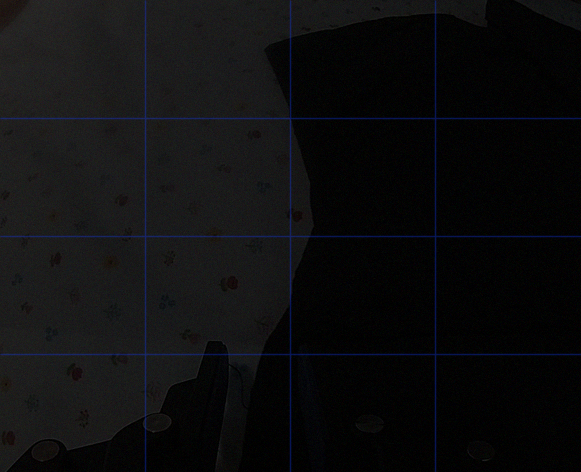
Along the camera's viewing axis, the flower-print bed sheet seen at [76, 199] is 17.2 centimetres out.
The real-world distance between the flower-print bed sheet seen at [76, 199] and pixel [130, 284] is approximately 6.3 centimetres.
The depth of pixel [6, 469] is 9.9 centimetres.
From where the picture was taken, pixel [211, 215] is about 17.3 centimetres away.
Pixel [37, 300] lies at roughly 14.3 centimetres from the camera.
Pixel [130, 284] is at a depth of 15.1 centimetres.
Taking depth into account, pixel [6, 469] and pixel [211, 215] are 15.4 centimetres apart.
